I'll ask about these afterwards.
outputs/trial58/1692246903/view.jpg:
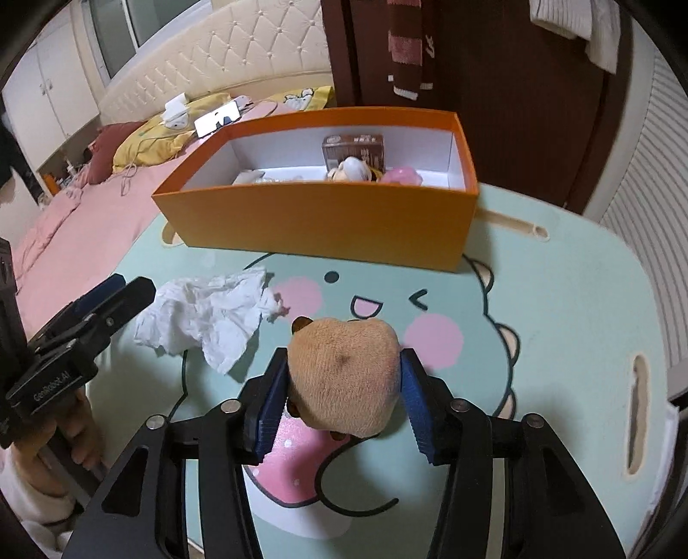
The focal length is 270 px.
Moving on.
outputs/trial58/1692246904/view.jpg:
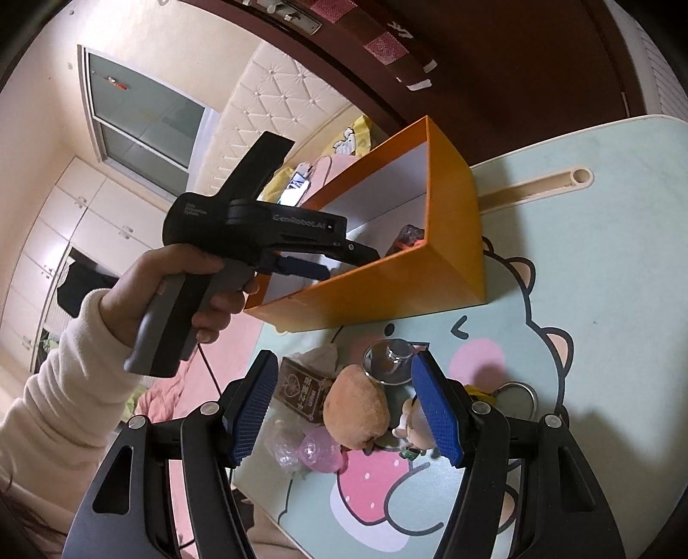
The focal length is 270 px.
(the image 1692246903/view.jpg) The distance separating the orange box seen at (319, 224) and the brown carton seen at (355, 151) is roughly 105 mm.
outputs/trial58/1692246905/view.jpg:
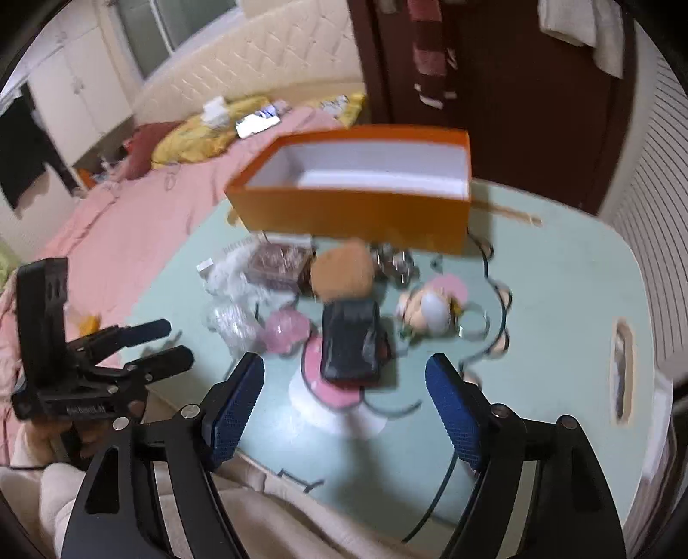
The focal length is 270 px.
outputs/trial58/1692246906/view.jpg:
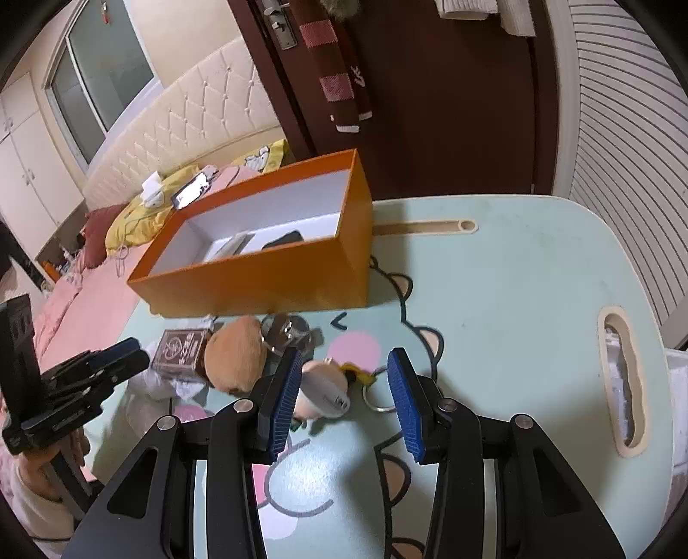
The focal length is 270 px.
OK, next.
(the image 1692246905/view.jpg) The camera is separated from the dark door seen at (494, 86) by 468 mm.
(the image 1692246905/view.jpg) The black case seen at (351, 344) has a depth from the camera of 124 mm.
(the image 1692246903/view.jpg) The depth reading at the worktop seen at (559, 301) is 147 mm.
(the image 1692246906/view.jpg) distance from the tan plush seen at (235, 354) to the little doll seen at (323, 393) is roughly 69 mm
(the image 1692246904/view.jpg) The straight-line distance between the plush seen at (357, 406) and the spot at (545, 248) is 149 mm.
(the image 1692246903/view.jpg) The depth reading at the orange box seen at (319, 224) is 170 mm.
